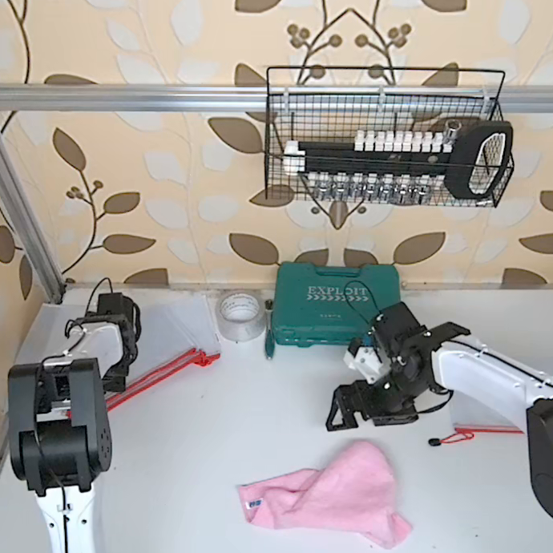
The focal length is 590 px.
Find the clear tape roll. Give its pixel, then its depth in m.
(240, 316), 1.178 m
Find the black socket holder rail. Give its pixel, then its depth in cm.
(393, 165), 85.7 cm
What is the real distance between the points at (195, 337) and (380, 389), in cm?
41.9
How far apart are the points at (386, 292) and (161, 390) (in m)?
0.48
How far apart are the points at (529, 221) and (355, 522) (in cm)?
66.8
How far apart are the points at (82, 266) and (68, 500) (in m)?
0.72
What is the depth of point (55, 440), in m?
0.62
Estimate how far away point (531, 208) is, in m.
1.11
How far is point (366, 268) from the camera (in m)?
1.20
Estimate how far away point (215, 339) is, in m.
1.14
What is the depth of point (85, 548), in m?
0.64
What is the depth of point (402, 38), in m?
0.88
